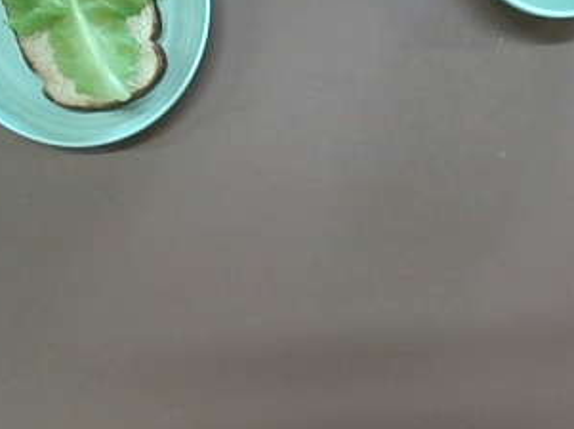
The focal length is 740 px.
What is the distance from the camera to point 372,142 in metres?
0.548

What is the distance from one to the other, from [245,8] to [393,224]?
0.190m

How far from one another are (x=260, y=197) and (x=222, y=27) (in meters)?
0.125

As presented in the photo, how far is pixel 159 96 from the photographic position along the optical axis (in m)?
0.561

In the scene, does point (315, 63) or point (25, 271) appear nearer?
point (315, 63)

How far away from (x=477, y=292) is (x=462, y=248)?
0.035 m

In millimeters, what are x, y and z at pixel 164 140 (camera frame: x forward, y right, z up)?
(572, -89, 54)

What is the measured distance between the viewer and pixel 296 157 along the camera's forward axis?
21.91 inches

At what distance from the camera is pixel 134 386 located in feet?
1.913

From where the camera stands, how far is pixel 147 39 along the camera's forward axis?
558 millimetres

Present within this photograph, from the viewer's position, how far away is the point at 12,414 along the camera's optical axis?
1.967 ft

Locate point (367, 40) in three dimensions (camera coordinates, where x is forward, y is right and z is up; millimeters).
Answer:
(546, 59, 125)

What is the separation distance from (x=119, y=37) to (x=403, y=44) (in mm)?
201

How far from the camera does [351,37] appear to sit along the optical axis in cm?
54.8

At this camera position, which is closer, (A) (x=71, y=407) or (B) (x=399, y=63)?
(B) (x=399, y=63)

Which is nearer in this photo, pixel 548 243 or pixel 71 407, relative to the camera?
pixel 548 243

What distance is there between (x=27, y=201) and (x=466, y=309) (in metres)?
0.342

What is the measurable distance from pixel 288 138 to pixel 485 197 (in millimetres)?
151

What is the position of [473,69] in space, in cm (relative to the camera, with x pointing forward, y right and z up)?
(53.5, 13.6, 10.4)

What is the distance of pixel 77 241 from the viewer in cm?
58.5

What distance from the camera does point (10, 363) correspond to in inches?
23.54
